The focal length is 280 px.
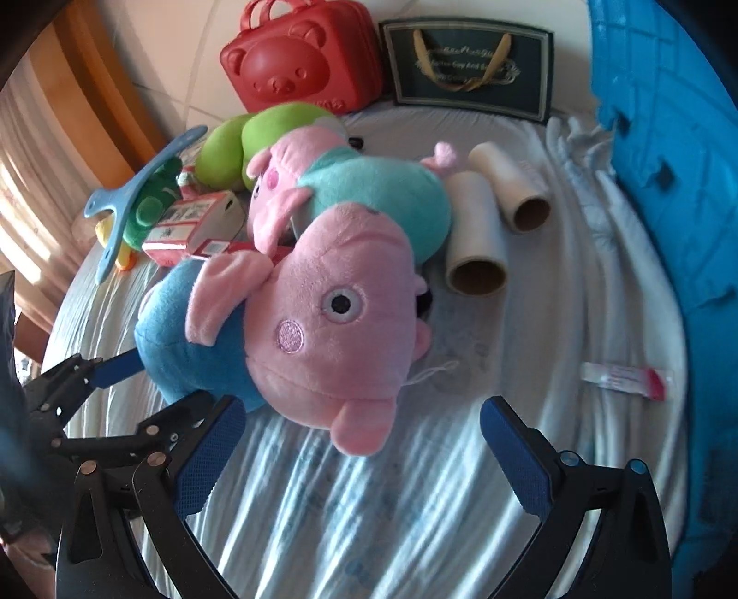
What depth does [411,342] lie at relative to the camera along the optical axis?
0.12 metres

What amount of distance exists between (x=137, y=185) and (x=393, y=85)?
0.44m

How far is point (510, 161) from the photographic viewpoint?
20.7cm

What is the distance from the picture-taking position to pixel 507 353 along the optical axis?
0.16 meters

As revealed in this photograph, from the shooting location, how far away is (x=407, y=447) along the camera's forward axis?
148mm

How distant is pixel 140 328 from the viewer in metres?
0.12

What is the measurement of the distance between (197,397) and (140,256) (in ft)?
1.22

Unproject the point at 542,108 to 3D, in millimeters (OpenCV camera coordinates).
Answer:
(286, -330, 296)

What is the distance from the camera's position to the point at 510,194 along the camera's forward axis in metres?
0.19

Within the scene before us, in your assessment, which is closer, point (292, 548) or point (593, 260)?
point (292, 548)

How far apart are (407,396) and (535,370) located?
8.2 cm

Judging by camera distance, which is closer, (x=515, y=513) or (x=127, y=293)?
(x=515, y=513)

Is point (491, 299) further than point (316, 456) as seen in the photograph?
Yes

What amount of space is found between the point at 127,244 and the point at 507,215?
485mm

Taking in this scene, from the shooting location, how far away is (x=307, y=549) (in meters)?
0.12

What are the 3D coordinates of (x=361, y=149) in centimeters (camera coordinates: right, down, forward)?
(-0.2, -22.6, 34.2)

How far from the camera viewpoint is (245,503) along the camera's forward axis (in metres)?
0.14

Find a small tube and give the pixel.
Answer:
(623, 373)
